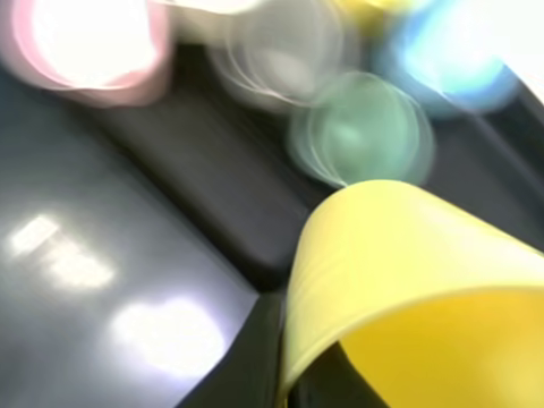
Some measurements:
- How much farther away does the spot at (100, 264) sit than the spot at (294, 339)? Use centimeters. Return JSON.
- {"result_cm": 21.9}
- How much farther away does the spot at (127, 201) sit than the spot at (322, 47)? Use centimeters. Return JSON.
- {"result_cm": 4.6}
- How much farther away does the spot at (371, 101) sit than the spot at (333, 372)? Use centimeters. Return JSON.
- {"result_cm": 18.9}
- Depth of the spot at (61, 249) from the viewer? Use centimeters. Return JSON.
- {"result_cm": 28.7}
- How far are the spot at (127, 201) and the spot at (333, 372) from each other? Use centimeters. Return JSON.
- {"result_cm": 26.8}
